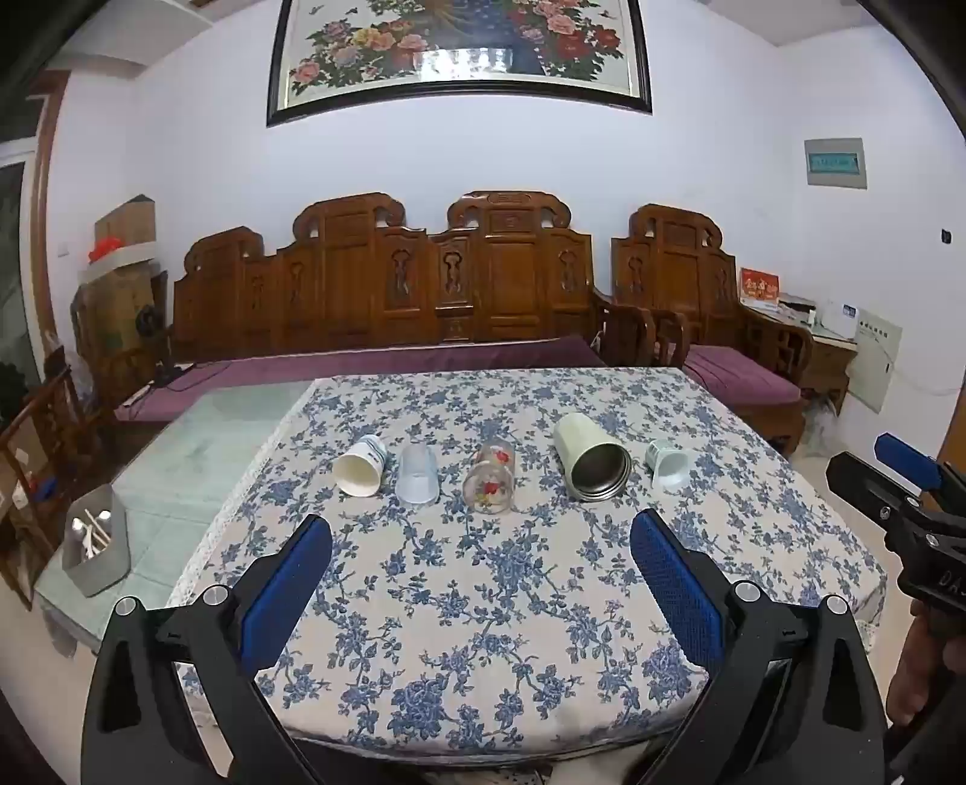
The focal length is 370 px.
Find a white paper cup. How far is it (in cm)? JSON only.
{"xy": [360, 467], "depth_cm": 49.0}
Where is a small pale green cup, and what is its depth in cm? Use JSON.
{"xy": [667, 463], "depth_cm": 49.7}
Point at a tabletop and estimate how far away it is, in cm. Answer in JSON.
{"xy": [483, 694], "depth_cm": 25.7}
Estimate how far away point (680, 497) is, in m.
0.48
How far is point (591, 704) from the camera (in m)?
0.24
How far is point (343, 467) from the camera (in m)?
0.49
